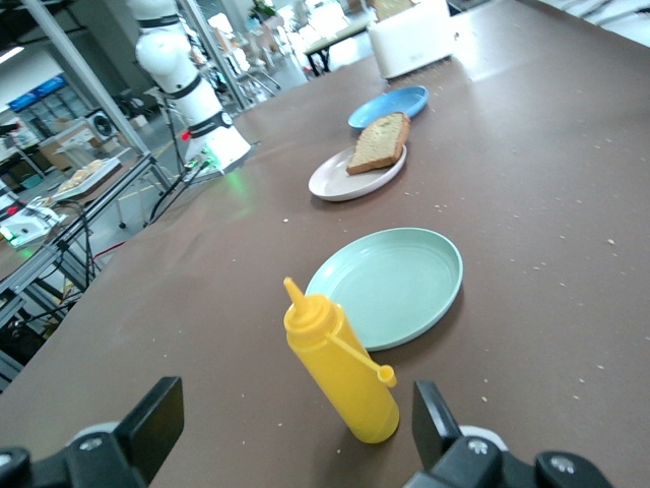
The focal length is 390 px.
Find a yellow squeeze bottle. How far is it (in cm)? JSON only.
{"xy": [321, 338], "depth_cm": 27.3}
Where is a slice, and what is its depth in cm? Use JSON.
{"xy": [380, 144], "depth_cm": 75.4}
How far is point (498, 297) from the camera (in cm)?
41.3
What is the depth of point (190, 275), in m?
0.744
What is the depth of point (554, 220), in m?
0.465
